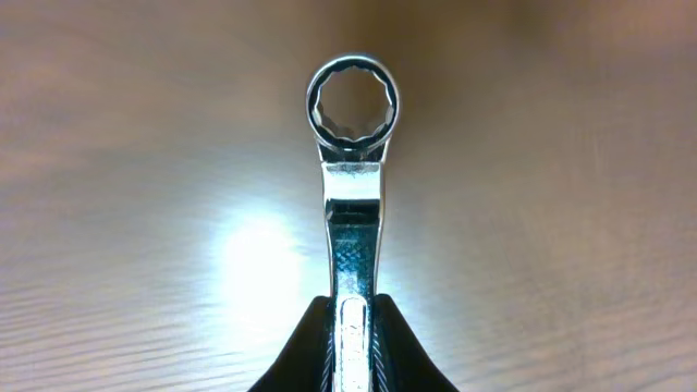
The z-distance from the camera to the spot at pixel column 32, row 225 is 14.1 centimetres.
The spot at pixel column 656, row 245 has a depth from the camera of 13.1 centimetres.
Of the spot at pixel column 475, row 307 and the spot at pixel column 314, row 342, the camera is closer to the spot at pixel column 314, row 342.
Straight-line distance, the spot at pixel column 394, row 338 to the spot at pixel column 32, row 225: 15.4 centimetres.
